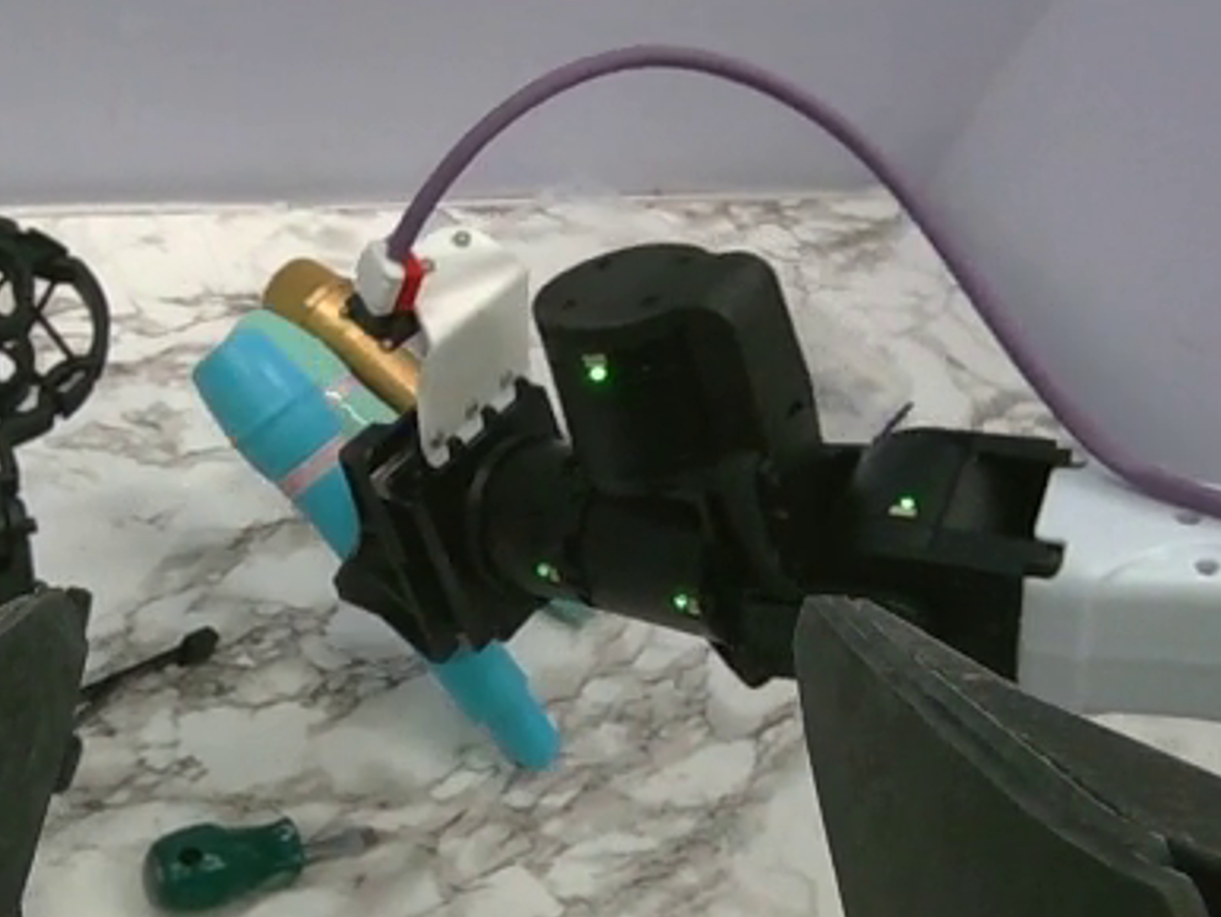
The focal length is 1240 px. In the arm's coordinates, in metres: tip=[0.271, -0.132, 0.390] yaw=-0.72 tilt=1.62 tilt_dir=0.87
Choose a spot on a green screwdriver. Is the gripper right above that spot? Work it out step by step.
Green screwdriver: pixel (207, 871)
Where the gripper would land: below the picture
Error right in the picture ≈ -0.006 m
Error up in the picture ≈ 0.122 m
Picture right, in the arm's axes = (cos(yaw), sin(yaw)) = (cos(-0.72), sin(-0.72)) = (0.752, -0.659)
Picture up, in the arm's axes = (-sin(yaw), cos(yaw)) = (0.659, 0.752)
Move = error right * picture right + error up * picture up = -0.006 * (0.752, -0.659) + 0.122 * (0.659, 0.752) = (0.076, 0.096) m
New position = tip + move = (0.271, -0.132) + (0.076, 0.096) = (0.347, -0.036) m
Length of the move = sqrt(0.076^2 + 0.096^2) = 0.122 m
Lined up (within 0.02 m)? 0.122 >= 0.02, so no
